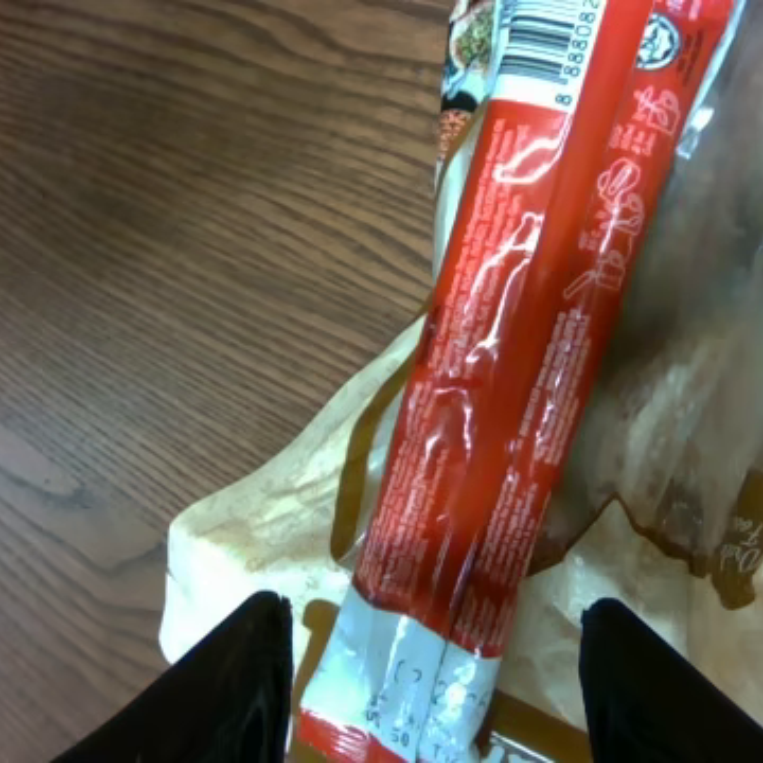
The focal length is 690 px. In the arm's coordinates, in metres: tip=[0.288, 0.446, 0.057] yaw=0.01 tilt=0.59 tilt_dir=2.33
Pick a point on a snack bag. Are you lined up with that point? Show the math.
Snack bag: at (437, 494)
Where the gripper would land: (485, 596)
Gap right in the picture ~ -0.007 m
Gap up in the picture ~ 0.016 m
Picture right, in the arm's axes = (cos(yaw), sin(yaw)) = (cos(0.01), sin(0.01)) = (1.000, 0.010)
Picture up, in the arm's axes = (-sin(yaw), cos(yaw)) = (-0.010, 1.000)
Move = gap right * picture right + gap up * picture up = -0.007 * (1.000, 0.010) + 0.016 * (-0.010, 1.000) = (-0.007, 0.016) m
Target = tip + move = (0.288, 0.446) + (-0.007, 0.016) = (0.281, 0.462) m
Length of the move = sqrt((-0.007)**2 + 0.016**2) = 0.017 m
Lined up (within 0.02 m)? 0.017 < 0.02, so yes
